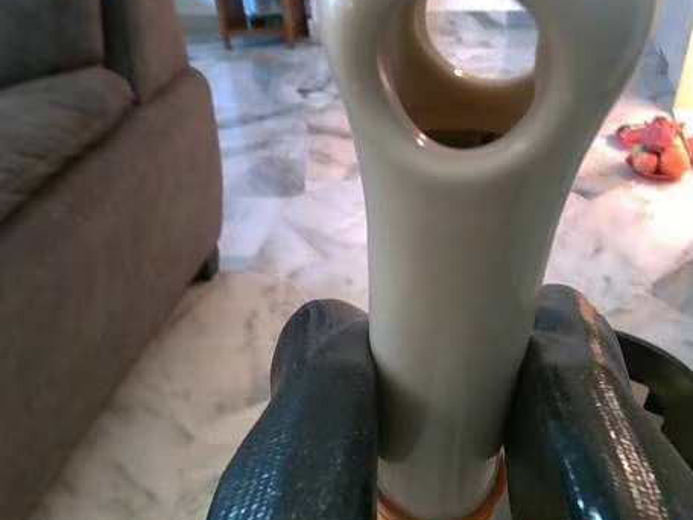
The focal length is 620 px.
The camera is separated from the point at (161, 507) by 0.947 metres.
Seen from the camera, the point at (427, 383) lies at a depth of 0.078 metres.
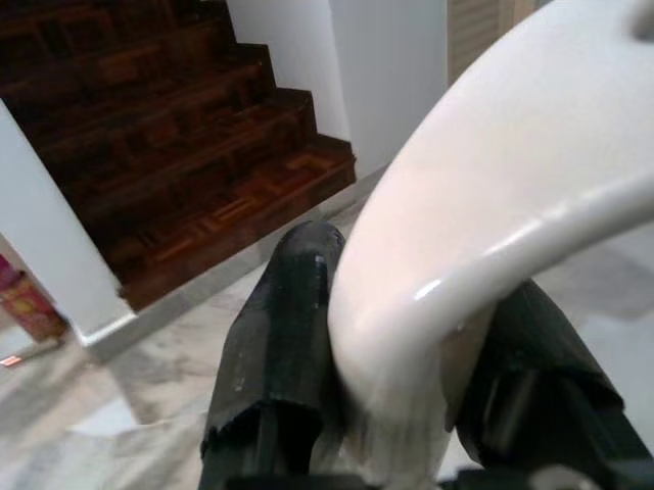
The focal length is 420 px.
The camera is separated from the point at (572, 160) by 0.060 metres.
Seen from the camera, the point at (102, 334) lies at a depth of 1.077 metres.
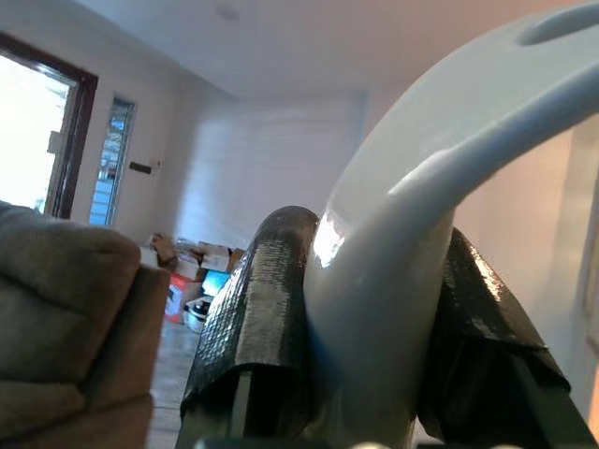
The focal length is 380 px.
The camera is separated from the point at (156, 286) by 1.040 metres.
Seen from the camera, the point at (66, 353) lies at a depth of 0.897 metres.
